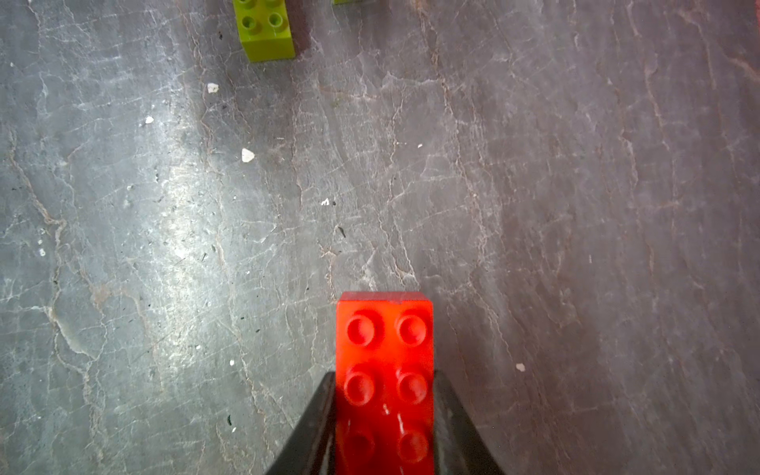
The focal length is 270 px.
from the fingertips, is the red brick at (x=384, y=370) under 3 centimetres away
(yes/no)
Yes
